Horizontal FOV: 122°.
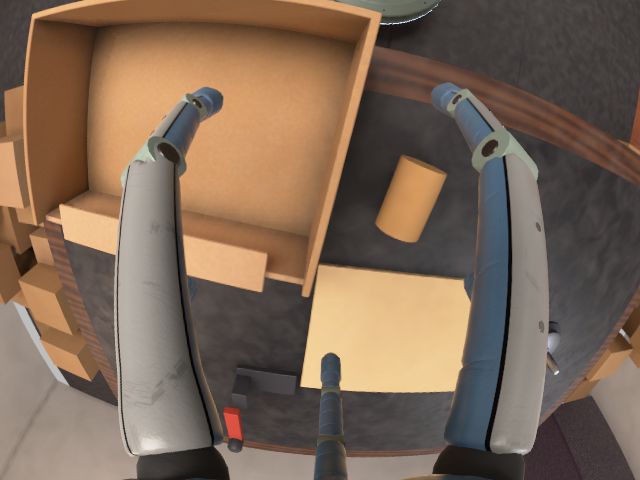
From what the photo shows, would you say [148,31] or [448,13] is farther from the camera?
[448,13]

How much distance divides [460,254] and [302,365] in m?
0.350

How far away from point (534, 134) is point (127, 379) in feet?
1.569

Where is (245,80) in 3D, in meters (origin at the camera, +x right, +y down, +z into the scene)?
(-0.088, -0.189, 0.315)

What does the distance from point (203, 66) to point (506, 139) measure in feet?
1.180

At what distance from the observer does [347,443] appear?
70.8 cm

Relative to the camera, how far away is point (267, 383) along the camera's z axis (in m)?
0.557

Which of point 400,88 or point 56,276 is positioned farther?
point 56,276

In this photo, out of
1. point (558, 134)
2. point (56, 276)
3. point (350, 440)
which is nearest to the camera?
point (558, 134)

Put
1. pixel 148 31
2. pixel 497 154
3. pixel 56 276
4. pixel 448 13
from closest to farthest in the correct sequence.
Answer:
pixel 497 154 < pixel 148 31 < pixel 448 13 < pixel 56 276

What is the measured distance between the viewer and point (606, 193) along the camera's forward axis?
362mm

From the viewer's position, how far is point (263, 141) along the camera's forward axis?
350mm

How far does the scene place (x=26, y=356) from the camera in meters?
1.694

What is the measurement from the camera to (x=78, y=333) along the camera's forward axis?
1211 millimetres

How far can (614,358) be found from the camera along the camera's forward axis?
3.498 feet

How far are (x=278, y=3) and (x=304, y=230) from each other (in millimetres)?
279

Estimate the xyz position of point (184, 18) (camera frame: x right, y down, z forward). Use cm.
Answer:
(-15.7, -25.7, 25.9)

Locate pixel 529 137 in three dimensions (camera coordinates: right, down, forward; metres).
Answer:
(0.295, -0.145, 0.336)

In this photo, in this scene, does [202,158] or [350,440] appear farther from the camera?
[350,440]

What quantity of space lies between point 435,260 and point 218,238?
0.308 m

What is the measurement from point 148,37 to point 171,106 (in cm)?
10.5

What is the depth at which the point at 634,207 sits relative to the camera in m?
0.367

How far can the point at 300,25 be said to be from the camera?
255 mm
